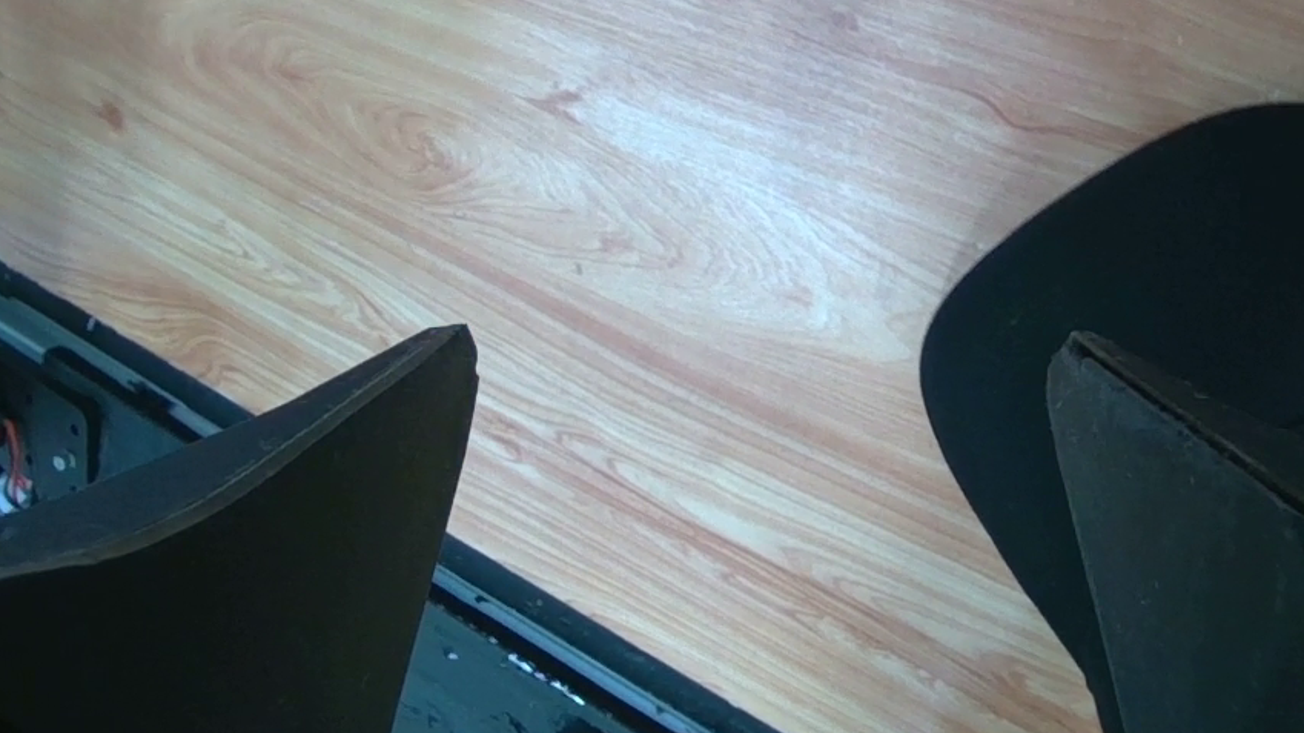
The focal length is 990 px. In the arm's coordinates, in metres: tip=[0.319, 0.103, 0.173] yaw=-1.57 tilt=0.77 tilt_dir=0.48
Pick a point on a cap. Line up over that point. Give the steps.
Cap: at (1290, 285)
Spot straight below the gripper: (984, 183)
Gap right in the image: about 0.081 m
Gap up in the image: about -0.016 m
Image right, in the arm's axes = (cos(yaw), sin(yaw)) = (cos(-1.57), sin(-1.57)) = (0.001, -1.000)
Image up, in the arm's axes = (-sin(yaw), cos(yaw)) = (1.000, 0.001)
Move = gap right * image right + gap up * image up = 0.081 * (0.001, -1.000) + (-0.016) * (1.000, 0.001) = (-0.016, -0.081) m
Target = tip + move = (0.319, 0.103) + (-0.016, -0.081) = (0.303, 0.022) m
Distance to move = sqrt((-0.016)^2 + (-0.081)^2) = 0.083 m
Lined up already (within 0.02 m)? 0.083 >= 0.02, so no
